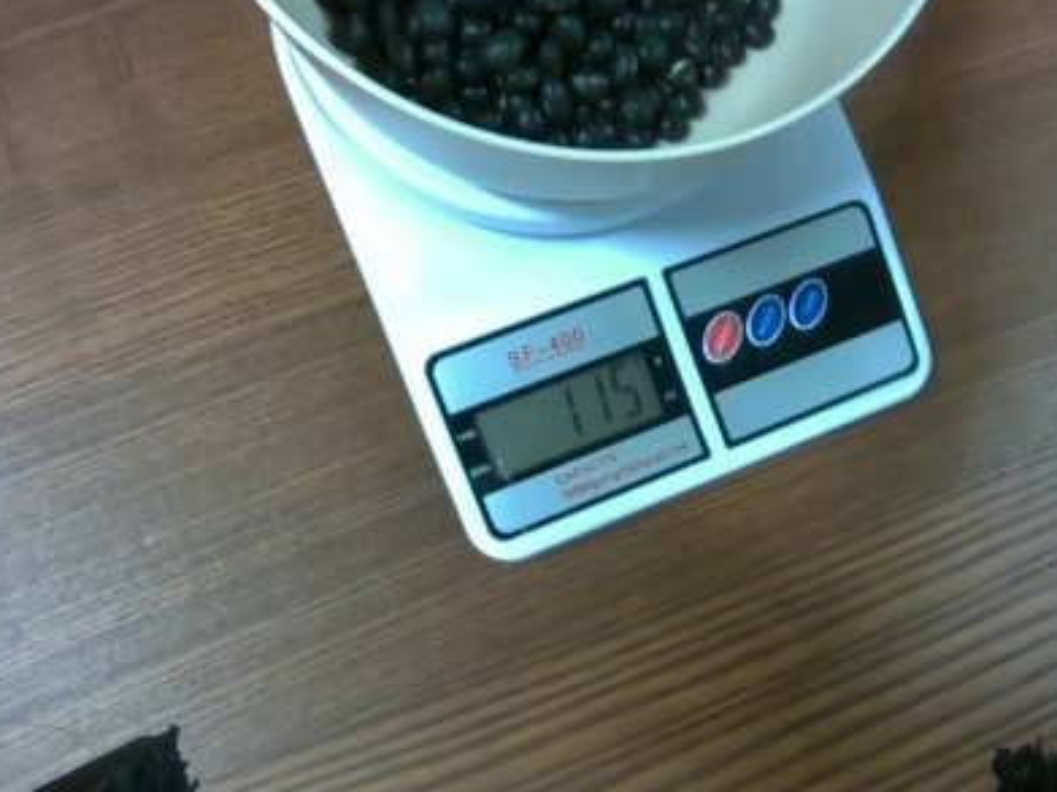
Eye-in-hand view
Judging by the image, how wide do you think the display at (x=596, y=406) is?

2.0 centimeters

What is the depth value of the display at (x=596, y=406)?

25.2 centimeters

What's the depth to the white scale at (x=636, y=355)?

25.3 centimeters

